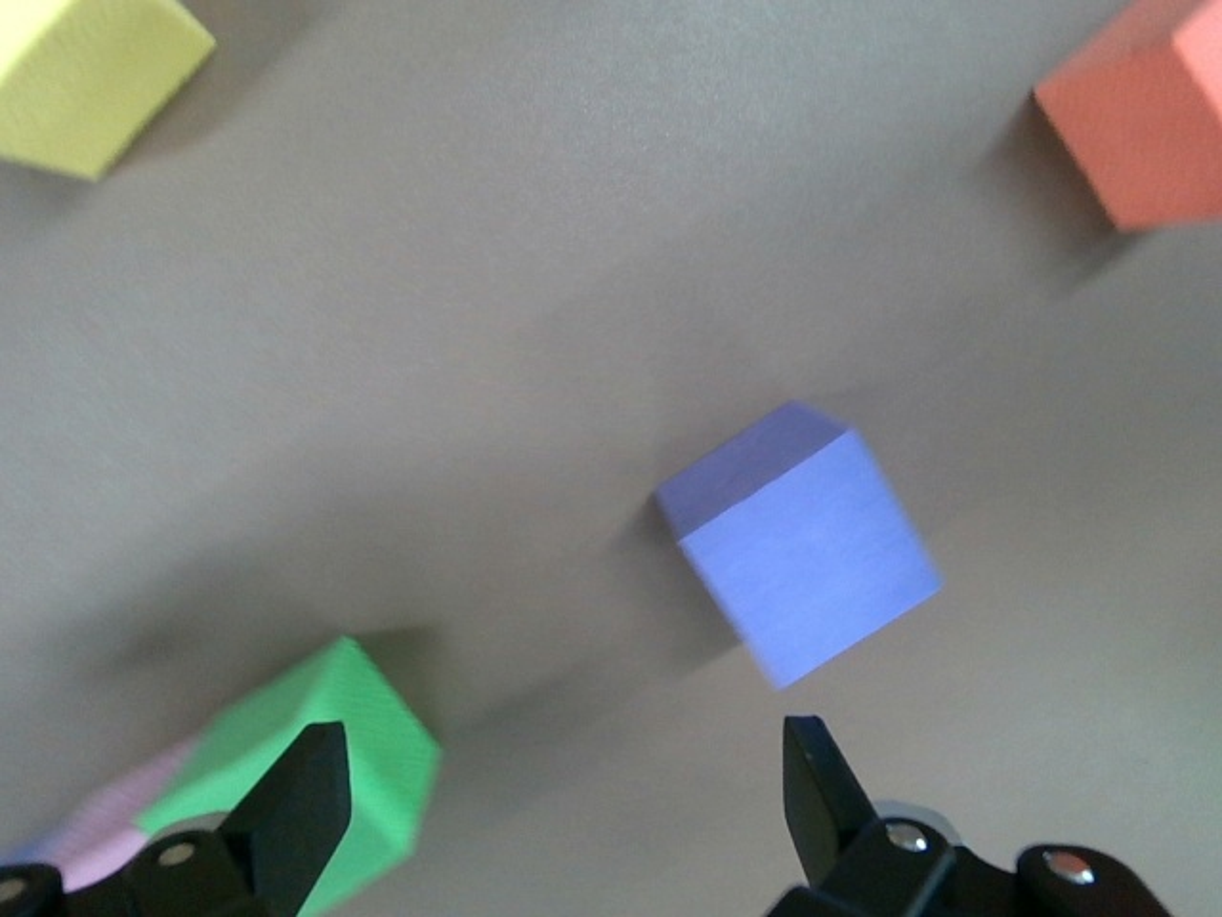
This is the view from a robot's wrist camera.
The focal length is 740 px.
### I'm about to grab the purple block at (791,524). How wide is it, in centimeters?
approx. 6.1 cm

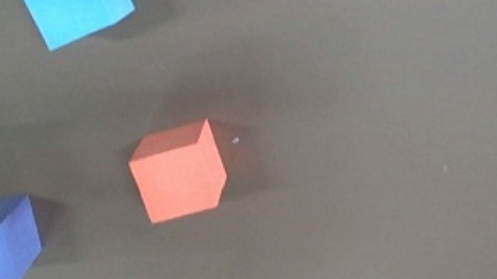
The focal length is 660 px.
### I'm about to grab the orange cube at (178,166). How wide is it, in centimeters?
approx. 7.5 cm

